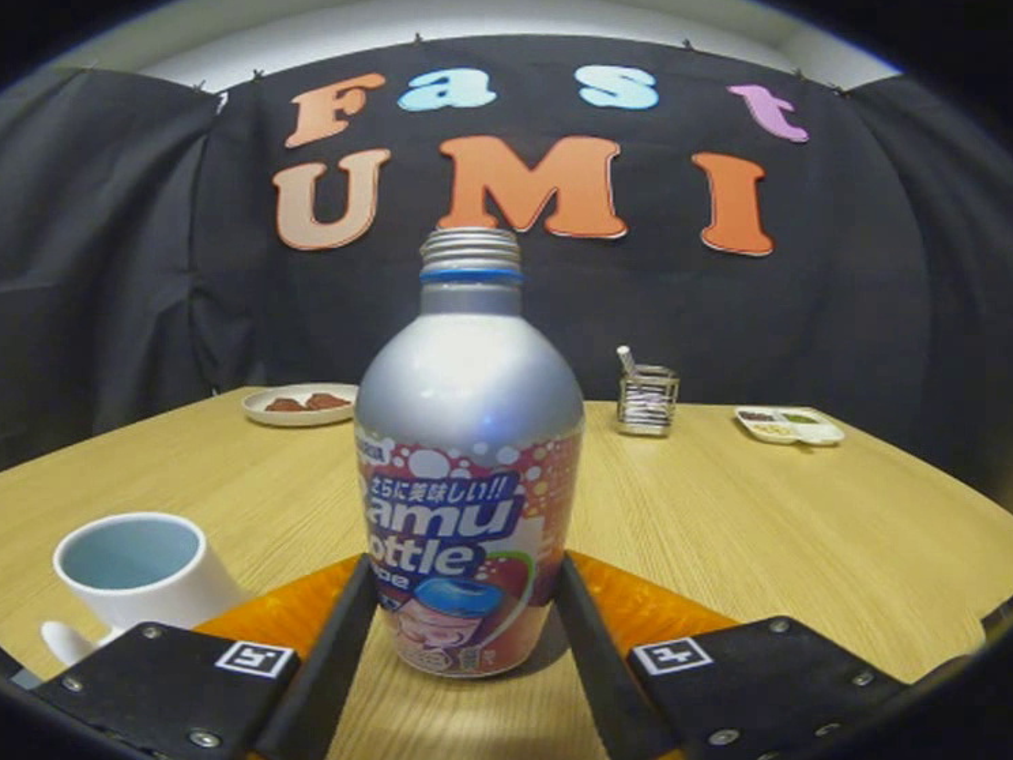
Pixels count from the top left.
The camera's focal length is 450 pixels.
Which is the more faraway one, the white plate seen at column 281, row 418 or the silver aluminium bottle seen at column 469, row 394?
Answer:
the white plate
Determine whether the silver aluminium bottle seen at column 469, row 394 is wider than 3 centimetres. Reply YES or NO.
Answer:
YES
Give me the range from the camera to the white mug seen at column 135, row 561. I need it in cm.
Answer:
Close to 17.1 centimetres.
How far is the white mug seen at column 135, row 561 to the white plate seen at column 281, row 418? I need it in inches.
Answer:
About 17.9 inches.
